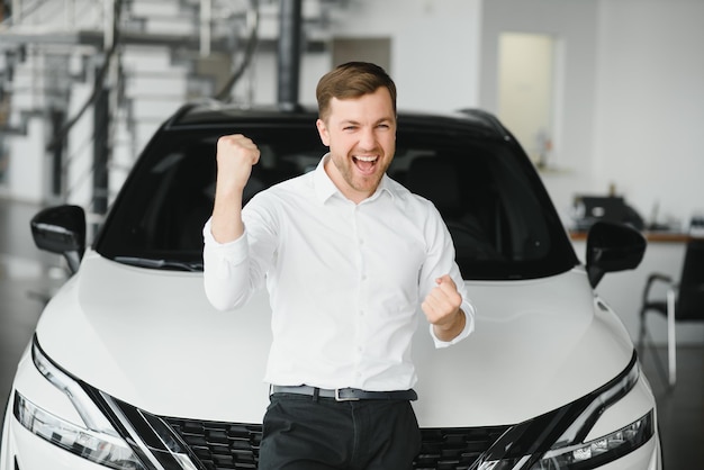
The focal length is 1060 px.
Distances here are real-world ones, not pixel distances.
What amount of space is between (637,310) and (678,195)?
3.05 meters

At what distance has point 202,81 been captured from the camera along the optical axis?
10.6 meters

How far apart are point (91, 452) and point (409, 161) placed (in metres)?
1.45

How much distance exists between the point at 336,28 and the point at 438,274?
10.1m

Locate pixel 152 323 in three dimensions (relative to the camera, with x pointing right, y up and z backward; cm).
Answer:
(-42, -19, -223)

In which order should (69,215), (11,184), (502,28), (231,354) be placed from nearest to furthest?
(231,354) < (69,215) < (502,28) < (11,184)

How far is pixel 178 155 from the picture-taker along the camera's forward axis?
123 inches

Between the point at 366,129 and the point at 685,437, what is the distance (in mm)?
3737

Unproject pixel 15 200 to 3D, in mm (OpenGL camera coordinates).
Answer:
(-5943, 605, -18672)

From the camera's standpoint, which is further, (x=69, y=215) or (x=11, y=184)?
(x=11, y=184)

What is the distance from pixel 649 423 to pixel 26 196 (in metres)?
17.5

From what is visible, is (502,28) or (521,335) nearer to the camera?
(521,335)

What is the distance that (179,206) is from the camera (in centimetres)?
312

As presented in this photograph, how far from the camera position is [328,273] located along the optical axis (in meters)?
1.81

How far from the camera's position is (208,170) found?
321 cm

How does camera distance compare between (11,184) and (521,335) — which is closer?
(521,335)

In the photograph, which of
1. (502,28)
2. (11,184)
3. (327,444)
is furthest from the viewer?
(11,184)

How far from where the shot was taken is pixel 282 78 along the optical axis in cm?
807

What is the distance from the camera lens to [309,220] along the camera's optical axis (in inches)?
72.0

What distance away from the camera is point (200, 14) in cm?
1067

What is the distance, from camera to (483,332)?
2279mm

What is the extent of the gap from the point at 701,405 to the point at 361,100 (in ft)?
14.9

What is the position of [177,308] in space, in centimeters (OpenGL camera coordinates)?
(-38, -16, -232)
